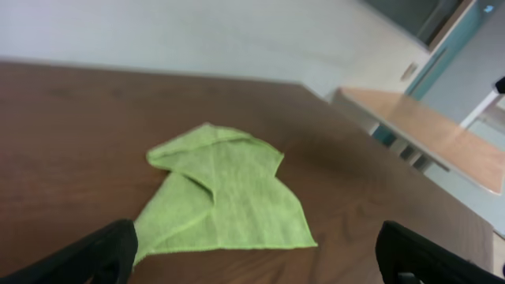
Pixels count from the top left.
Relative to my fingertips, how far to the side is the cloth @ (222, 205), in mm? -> 47 mm to the left.
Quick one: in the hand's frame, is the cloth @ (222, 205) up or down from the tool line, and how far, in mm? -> Shift 177 mm down.
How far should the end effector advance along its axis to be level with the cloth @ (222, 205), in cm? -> The cloth @ (222, 205) is 22.8 cm ahead.
